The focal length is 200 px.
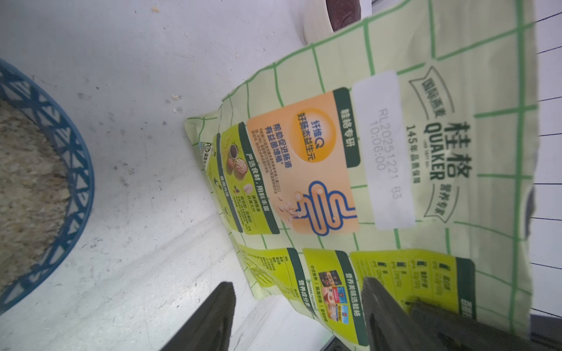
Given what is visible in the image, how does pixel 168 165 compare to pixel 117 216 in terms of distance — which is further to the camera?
pixel 168 165

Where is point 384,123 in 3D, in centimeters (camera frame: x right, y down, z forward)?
(4.2, -2.1, 8.5)

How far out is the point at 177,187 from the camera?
176 mm

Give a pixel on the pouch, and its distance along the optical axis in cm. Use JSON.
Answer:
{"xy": [380, 182], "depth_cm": 8.9}

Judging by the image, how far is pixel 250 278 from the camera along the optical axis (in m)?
0.229

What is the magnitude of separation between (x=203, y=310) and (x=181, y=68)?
0.187 meters

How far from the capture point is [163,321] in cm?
16.8

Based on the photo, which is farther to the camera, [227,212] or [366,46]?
[227,212]

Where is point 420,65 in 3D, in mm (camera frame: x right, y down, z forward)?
(47, -37, 70)

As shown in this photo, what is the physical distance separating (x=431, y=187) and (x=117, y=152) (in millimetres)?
198

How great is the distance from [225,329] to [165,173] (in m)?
0.135

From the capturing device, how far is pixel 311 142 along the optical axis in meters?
0.102

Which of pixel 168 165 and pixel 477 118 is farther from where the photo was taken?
pixel 168 165

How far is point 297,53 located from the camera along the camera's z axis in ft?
0.317

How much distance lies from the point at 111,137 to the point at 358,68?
0.563 ft

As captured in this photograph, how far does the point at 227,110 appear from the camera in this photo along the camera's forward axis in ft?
0.425

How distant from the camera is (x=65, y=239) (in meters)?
0.094

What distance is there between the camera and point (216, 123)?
0.476 feet
